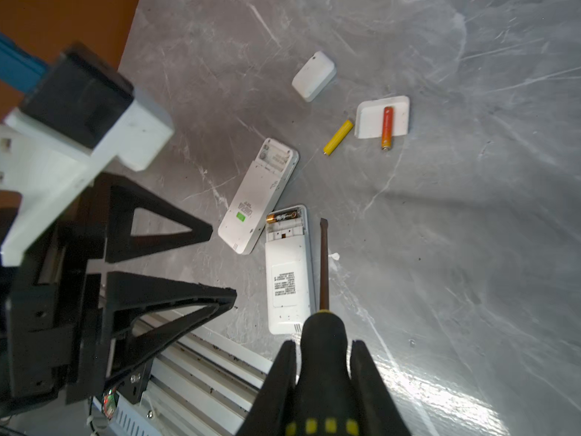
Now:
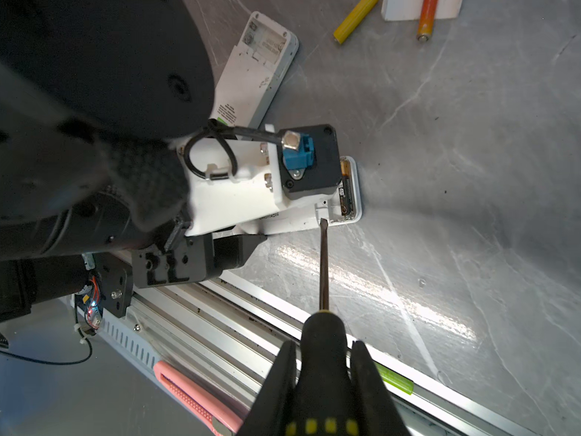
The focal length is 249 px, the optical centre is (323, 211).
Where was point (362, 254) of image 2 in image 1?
[358, 319]
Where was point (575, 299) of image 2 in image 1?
[546, 348]
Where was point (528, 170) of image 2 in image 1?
[479, 237]
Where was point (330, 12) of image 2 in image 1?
[321, 135]
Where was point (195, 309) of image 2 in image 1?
[208, 389]
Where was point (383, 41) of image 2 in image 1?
[359, 152]
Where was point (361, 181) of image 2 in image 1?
[352, 255]
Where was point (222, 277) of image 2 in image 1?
[234, 353]
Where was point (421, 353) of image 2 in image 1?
[422, 418]
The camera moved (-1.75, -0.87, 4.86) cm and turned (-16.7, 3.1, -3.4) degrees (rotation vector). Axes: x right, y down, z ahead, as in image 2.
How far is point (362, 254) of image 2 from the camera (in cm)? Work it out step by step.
Match in image 1: (358, 319)
Lens distortion: small, but non-square pixels can throw off triangulation
Depth ≈ 21.6 cm
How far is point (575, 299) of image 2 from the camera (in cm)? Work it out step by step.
Match in image 1: (546, 348)
Lens distortion: small, but non-square pixels can throw off triangulation
Depth ≈ 16.4 cm
